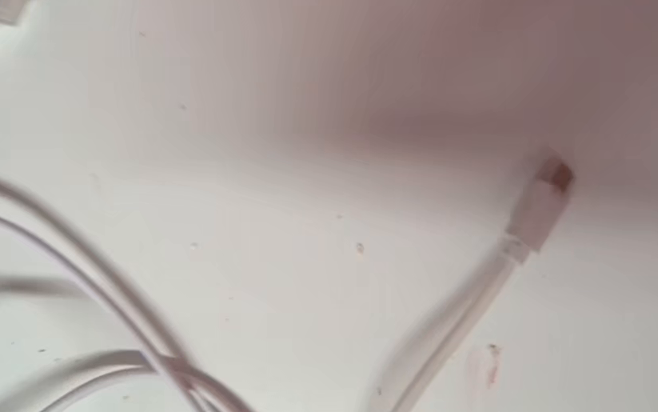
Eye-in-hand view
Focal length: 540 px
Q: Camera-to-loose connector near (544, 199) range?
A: About 168 millimetres.
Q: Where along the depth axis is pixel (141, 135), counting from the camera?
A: It's 181 millimetres away.
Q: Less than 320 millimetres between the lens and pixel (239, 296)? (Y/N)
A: Y
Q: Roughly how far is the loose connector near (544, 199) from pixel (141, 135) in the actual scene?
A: That's roughly 130 millimetres.
